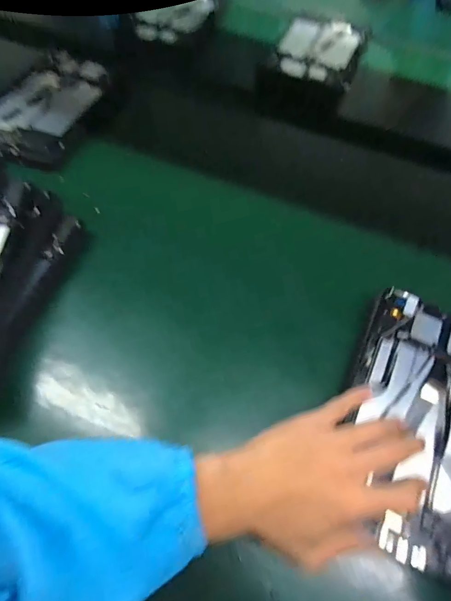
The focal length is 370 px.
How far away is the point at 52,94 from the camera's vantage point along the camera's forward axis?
1.891ft

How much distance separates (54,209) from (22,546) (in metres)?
0.341

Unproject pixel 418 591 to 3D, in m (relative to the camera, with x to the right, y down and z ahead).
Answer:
(0.153, 0.231, 0.291)

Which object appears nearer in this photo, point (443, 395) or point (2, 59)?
point (443, 395)

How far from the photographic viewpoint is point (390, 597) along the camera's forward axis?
29.5cm

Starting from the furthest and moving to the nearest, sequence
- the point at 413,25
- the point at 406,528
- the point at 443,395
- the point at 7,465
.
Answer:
the point at 413,25, the point at 443,395, the point at 406,528, the point at 7,465

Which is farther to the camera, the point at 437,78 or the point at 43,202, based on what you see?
the point at 437,78

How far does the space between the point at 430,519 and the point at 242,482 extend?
163 mm

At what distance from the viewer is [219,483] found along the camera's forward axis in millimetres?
279

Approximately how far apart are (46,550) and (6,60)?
91.4cm

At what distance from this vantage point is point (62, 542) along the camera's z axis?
23.2 centimetres

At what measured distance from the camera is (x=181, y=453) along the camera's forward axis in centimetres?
27.8

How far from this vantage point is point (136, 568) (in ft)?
0.774

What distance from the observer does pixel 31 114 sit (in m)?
0.551

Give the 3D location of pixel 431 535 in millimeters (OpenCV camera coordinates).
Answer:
(167, 191, 297)

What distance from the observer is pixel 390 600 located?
295mm

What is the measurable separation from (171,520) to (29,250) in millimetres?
310

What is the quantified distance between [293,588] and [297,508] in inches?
3.78

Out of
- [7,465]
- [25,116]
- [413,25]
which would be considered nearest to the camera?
[7,465]

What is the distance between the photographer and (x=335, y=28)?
71.4 cm

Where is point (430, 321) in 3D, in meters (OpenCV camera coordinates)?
(0.220, 0.023, 0.394)

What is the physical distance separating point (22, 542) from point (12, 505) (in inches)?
0.91
